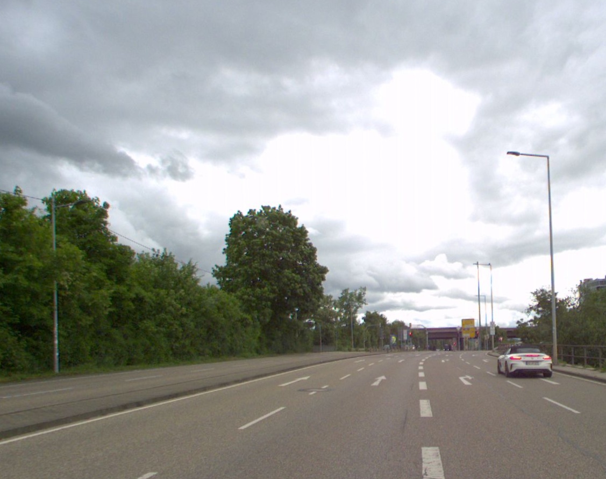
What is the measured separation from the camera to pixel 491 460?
5862 mm

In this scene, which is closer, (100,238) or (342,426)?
(342,426)

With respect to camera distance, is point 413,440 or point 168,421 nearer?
point 413,440

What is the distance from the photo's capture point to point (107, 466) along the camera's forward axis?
6886mm

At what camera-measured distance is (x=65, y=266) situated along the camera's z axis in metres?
25.8

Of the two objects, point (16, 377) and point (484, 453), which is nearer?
point (484, 453)

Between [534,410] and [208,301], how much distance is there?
36323mm

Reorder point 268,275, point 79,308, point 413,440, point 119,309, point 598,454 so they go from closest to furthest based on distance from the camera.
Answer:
point 598,454, point 413,440, point 79,308, point 119,309, point 268,275

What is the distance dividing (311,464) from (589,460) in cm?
348

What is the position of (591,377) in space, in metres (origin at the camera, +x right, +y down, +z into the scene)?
(10.70, 4.90, 17.17)

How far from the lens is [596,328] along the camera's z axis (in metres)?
26.3

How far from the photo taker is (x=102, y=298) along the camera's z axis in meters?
29.2

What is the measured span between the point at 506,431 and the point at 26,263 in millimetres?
21353

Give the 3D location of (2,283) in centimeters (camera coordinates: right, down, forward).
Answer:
(-1080, 190, 2325)

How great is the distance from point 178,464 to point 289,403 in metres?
6.27

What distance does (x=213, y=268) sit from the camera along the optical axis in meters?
62.3

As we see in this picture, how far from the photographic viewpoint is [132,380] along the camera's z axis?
74.0 feet

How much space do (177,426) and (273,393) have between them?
5.93 metres

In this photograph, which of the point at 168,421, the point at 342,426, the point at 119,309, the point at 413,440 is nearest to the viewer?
the point at 413,440

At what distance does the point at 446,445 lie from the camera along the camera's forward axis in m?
6.88

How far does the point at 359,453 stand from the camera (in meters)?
6.76

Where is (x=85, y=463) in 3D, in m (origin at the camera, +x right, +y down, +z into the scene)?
(-2.67, 2.83, 7.16)

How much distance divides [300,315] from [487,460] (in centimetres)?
6707
